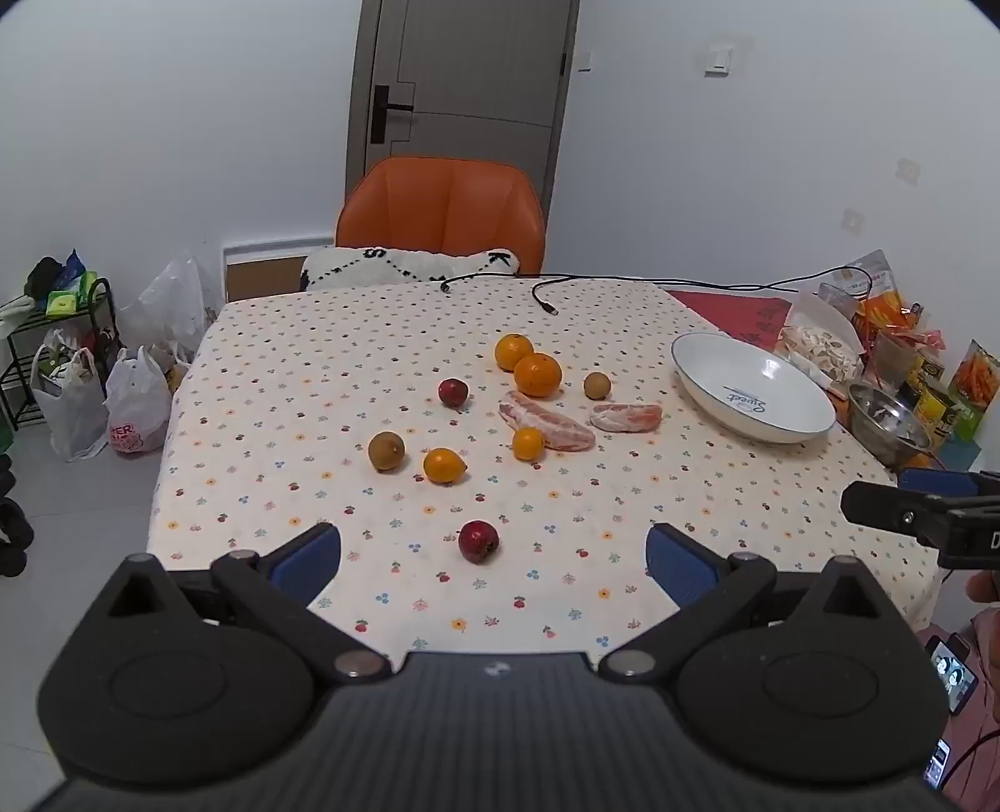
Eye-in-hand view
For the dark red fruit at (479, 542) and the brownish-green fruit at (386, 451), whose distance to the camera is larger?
brownish-green fruit
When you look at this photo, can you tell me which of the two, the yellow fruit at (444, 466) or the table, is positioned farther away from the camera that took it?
table
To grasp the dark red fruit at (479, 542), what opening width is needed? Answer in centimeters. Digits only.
2.5
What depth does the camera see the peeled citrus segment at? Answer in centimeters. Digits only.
36.9
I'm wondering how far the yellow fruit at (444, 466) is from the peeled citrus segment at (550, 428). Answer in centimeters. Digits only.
9.5
